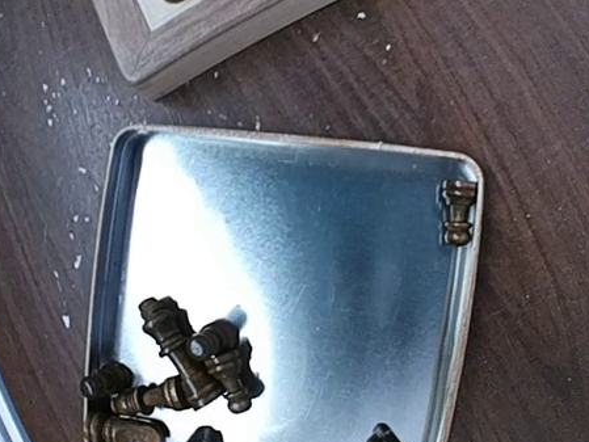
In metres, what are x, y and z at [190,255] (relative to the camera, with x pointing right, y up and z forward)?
(-0.047, -0.016, 0.201)

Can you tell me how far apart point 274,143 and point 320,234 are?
45 millimetres

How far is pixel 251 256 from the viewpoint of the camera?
0.197 m

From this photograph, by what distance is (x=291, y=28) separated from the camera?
204 mm

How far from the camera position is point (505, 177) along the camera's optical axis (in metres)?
0.185

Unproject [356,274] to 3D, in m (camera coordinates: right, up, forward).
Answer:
(0.026, -0.023, 0.190)

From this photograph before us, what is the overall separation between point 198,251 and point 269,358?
0.058 metres

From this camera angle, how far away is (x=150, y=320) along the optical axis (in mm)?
185

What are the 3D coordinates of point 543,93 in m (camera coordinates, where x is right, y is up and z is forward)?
(0.120, 0.060, 0.185)

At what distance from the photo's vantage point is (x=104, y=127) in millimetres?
215

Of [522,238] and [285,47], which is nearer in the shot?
[522,238]

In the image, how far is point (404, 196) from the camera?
0.189 m

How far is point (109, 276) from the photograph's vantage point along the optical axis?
0.668 feet

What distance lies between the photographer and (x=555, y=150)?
0.183 meters

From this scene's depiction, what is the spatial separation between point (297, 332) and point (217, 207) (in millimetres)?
66

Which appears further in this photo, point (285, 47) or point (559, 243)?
point (285, 47)

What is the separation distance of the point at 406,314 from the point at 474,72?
4.55 inches

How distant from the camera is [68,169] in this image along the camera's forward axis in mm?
216

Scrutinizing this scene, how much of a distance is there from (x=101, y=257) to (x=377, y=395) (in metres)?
0.141

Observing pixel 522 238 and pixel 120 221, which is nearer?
pixel 522 238

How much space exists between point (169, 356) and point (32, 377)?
100 millimetres
